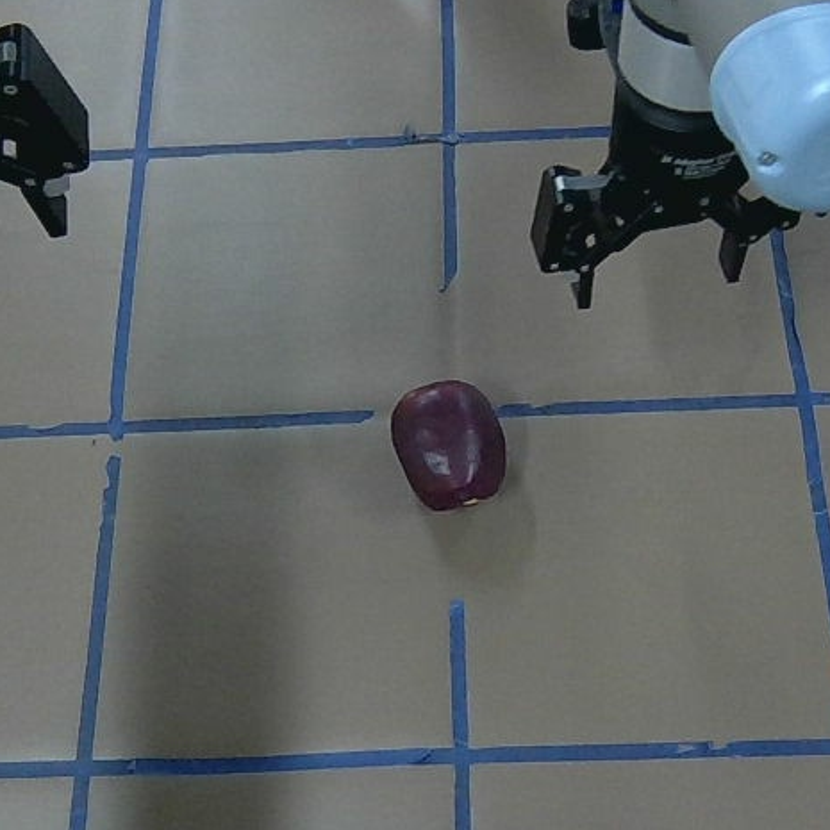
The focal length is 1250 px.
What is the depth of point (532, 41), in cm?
101.8
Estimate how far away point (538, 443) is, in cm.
86.9
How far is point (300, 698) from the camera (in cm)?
80.4
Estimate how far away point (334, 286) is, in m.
0.936
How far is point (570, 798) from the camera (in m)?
0.771
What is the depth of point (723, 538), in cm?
83.4
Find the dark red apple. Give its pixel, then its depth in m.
(447, 436), 0.802 m
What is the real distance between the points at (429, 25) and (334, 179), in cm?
16.9
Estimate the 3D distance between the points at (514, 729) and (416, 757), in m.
0.065
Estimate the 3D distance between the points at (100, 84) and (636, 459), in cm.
53.9
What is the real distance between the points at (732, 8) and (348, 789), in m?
0.522
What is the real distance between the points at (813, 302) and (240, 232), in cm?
43.0
